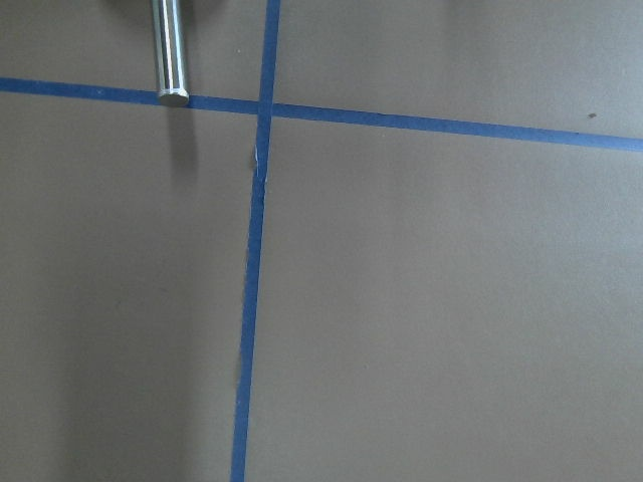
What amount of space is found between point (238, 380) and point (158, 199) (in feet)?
0.465

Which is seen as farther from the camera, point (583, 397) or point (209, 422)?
point (583, 397)

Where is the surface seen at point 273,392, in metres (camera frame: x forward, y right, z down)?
(0.335, -0.035, 0.110)

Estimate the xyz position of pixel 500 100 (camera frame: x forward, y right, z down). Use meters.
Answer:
(0.362, 0.139, -0.108)

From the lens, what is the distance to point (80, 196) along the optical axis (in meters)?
0.327

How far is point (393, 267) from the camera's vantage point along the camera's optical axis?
1.141 ft

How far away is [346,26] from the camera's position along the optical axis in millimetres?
352

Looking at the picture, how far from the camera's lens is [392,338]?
346 millimetres

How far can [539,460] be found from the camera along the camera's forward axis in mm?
353

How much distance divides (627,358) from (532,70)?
0.784 ft

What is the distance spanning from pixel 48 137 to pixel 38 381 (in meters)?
0.170

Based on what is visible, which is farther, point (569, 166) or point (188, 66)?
point (569, 166)

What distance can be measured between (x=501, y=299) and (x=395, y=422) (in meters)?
0.123

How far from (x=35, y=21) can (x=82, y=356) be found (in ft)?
0.788

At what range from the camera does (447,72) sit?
35.9 centimetres

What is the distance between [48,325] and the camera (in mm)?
322

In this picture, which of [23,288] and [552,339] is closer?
[23,288]

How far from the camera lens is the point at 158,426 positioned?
1.070 feet

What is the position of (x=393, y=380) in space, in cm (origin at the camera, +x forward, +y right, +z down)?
(34.4, 5.2, 10.4)

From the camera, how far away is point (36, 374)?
319 mm

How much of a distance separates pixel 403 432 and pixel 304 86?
267 mm
